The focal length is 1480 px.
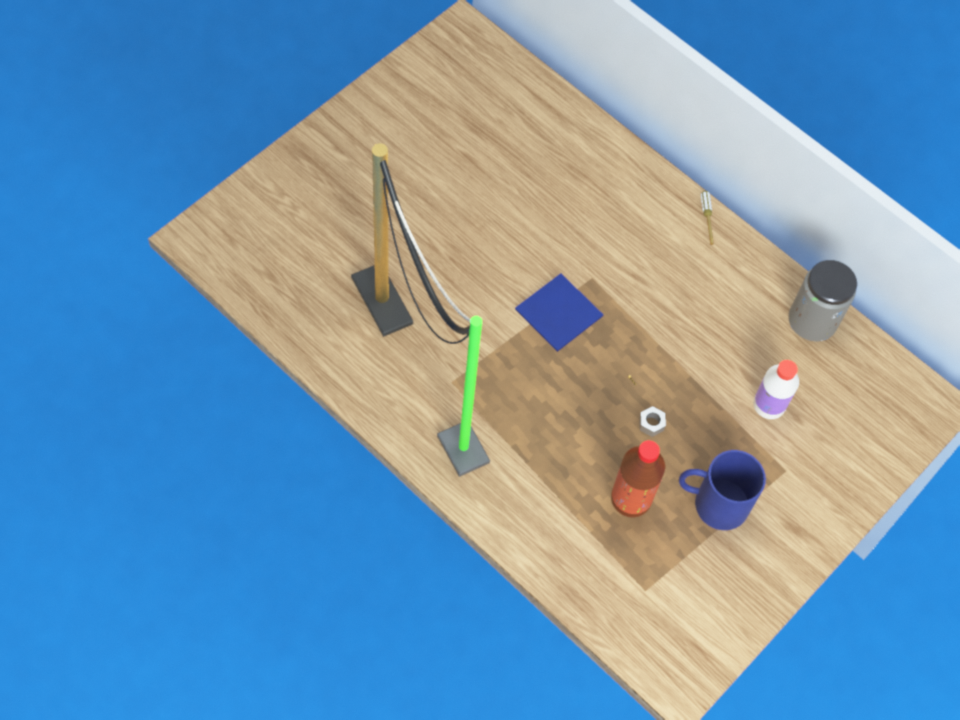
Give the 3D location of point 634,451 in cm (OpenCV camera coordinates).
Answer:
(22.9, 13.6, 220.4)

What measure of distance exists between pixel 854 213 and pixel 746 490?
493 millimetres

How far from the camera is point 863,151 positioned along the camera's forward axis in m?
3.666

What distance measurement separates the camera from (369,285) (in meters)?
2.471

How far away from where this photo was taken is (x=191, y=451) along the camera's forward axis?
320.8 cm

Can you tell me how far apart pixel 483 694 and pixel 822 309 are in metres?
1.115

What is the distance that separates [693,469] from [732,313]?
1.175ft

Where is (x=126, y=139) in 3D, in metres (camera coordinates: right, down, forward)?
(-0.850, -0.530, 3.570)

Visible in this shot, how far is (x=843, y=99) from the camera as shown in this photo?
12.258 ft

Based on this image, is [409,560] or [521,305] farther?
[409,560]

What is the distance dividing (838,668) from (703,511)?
94.3 centimetres

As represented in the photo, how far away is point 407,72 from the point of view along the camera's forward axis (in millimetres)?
2696

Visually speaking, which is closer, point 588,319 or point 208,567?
point 588,319

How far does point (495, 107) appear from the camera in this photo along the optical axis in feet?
8.760

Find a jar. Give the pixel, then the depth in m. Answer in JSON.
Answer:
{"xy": [823, 300], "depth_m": 2.369}

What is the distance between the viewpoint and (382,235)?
7.452 ft

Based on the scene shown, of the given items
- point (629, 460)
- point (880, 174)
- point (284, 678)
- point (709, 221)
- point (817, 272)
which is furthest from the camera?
point (880, 174)

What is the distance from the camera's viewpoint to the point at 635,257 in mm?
2540

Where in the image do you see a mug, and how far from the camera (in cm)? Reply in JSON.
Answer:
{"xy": [732, 483], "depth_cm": 235.1}
